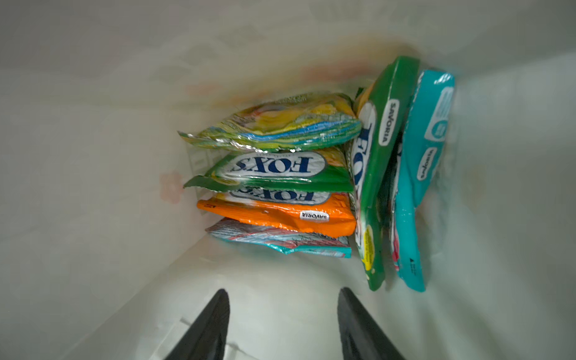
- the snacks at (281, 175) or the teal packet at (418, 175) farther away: the snacks
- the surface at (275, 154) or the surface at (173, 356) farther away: the surface at (275, 154)
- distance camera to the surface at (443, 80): 5.0 in
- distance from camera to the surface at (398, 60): 4.9 in
